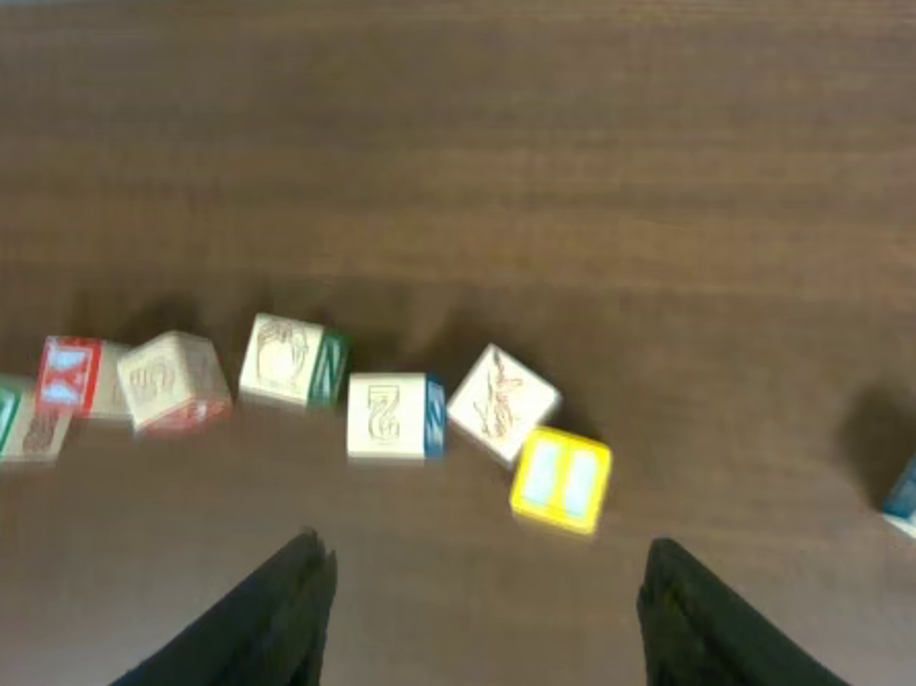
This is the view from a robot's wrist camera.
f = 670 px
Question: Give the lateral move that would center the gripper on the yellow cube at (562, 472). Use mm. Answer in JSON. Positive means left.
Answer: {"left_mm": -27}

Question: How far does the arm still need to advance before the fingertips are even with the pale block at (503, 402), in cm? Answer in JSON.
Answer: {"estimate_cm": 14}

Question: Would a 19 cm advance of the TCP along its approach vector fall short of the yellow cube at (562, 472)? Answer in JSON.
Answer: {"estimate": false}

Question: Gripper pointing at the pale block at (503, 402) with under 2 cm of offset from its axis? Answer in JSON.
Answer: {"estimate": false}

